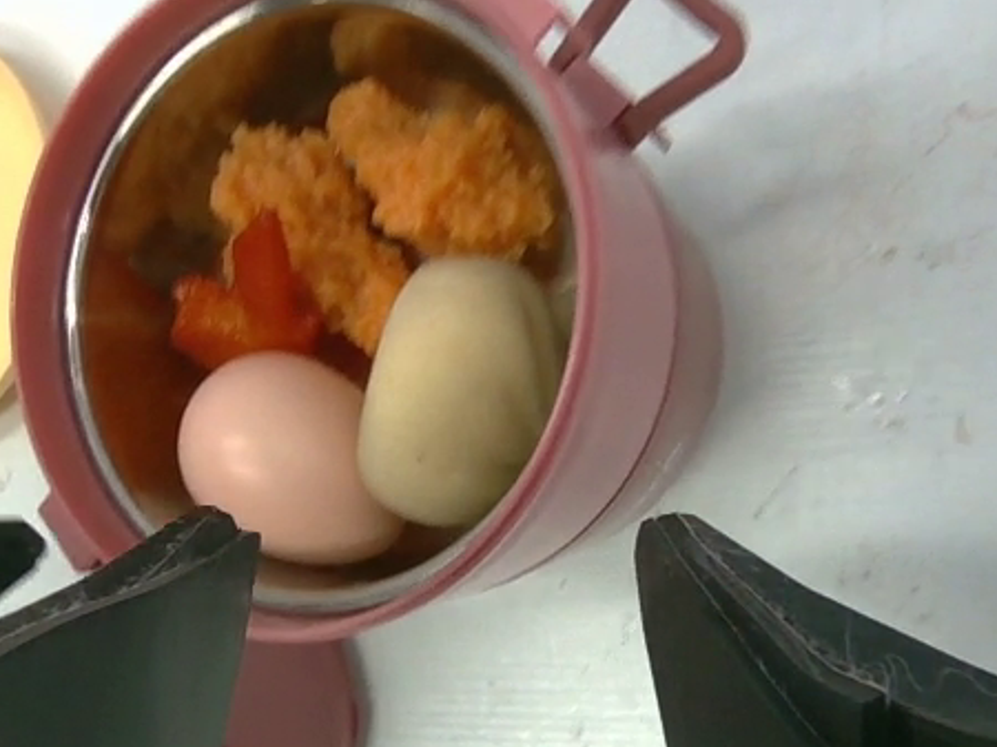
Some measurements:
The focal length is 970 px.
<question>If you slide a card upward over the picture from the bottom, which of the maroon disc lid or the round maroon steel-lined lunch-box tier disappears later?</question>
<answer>the round maroon steel-lined lunch-box tier</answer>
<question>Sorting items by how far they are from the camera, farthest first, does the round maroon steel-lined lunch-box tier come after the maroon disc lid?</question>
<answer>yes</answer>
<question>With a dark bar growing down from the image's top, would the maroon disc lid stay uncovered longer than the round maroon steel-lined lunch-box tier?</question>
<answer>yes</answer>
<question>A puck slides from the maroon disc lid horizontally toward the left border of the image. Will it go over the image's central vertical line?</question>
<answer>no</answer>
